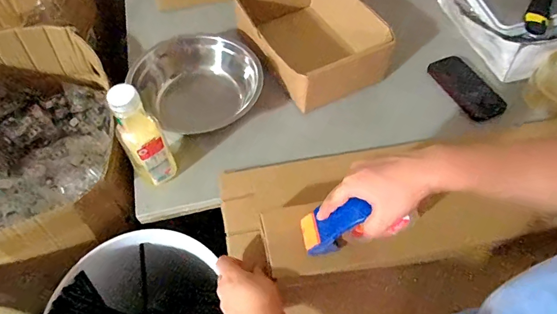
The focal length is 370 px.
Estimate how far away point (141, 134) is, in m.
0.541
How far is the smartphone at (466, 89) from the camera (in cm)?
77.3
